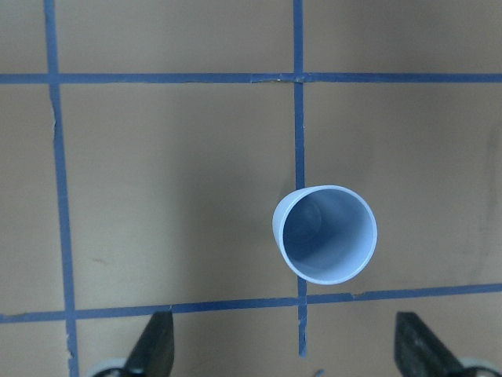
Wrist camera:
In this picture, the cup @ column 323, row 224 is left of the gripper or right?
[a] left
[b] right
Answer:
b
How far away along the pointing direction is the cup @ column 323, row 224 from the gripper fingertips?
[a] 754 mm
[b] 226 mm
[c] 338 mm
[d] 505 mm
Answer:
b
